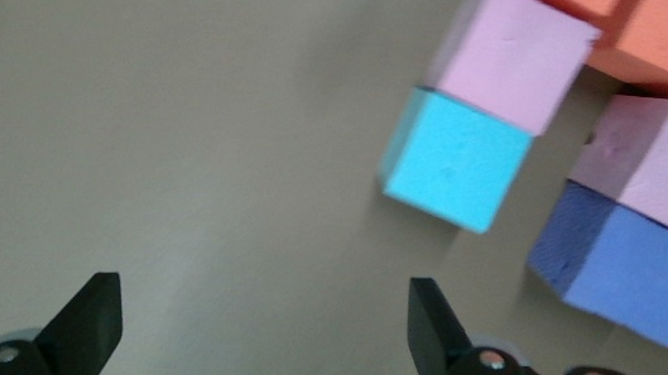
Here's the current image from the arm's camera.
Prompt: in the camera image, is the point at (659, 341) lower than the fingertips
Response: Yes.

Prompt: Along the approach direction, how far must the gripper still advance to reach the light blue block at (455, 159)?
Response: 10.0 centimeters.

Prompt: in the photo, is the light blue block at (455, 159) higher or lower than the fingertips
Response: Higher.

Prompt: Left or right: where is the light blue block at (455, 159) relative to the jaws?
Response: Right.

